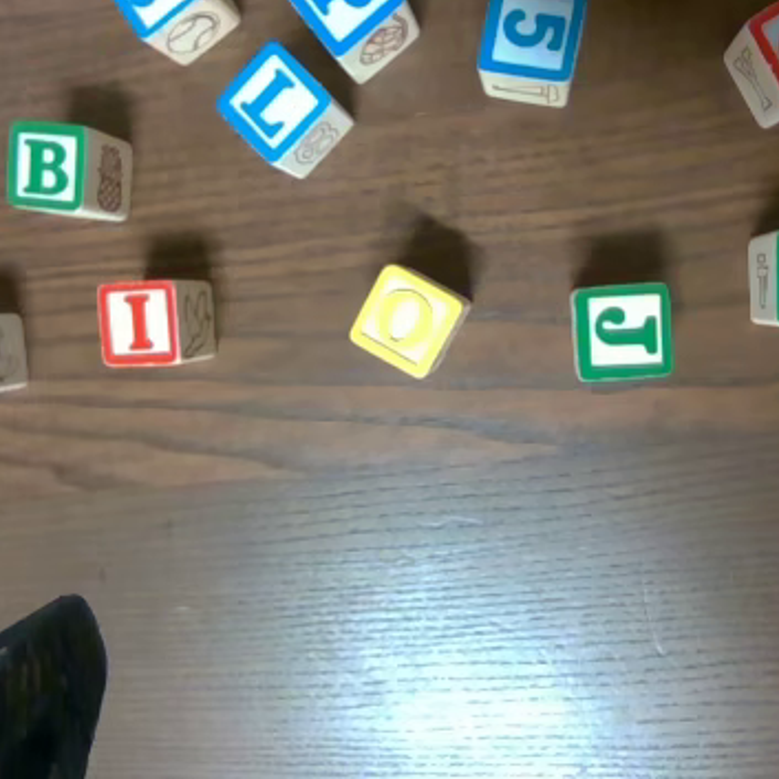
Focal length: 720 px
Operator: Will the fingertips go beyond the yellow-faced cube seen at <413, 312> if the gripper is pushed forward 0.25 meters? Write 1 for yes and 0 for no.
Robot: 1
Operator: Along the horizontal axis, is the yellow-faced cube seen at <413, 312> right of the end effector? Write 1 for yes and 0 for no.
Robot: 0
